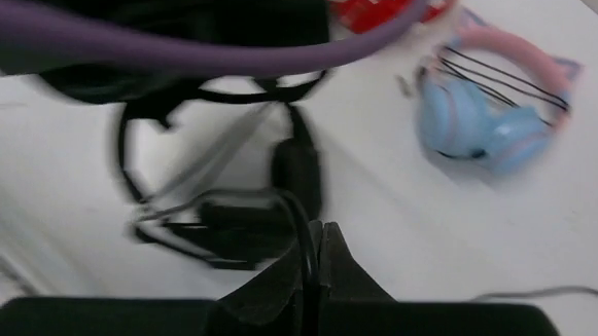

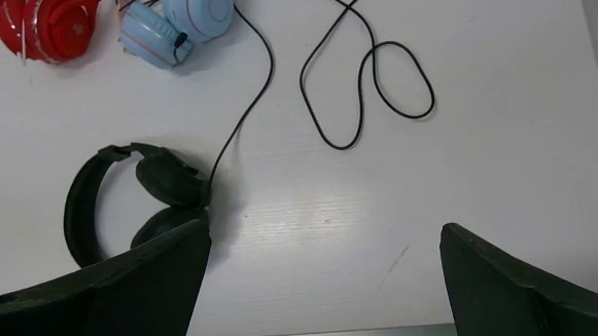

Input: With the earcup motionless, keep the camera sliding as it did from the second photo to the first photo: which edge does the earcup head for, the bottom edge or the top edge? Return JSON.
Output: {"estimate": "the bottom edge"}
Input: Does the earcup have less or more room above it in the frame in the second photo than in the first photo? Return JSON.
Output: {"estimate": "less"}
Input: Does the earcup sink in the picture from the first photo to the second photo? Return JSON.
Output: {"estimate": "no"}
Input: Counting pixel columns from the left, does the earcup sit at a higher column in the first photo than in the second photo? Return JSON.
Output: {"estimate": "yes"}
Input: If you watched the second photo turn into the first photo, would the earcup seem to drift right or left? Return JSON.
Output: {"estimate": "right"}
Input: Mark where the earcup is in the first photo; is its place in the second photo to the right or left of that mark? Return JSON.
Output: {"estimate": "left"}
